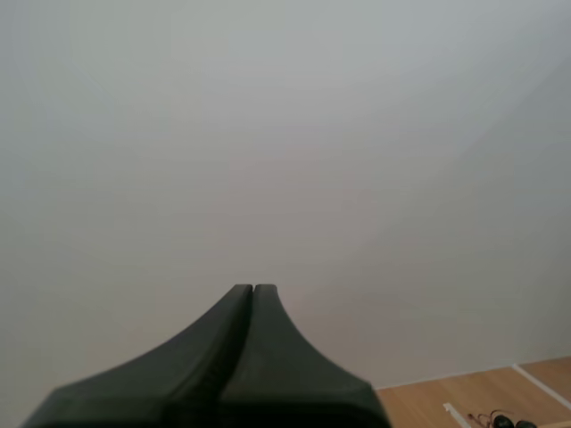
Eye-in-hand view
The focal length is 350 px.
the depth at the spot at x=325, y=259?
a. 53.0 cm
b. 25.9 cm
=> a. 53.0 cm
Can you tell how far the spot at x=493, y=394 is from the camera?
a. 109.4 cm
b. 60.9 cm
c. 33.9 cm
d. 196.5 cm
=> b. 60.9 cm
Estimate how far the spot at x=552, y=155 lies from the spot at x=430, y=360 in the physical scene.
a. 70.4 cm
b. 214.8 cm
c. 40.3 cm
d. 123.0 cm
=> c. 40.3 cm
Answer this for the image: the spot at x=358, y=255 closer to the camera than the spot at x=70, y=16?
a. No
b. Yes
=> a. No
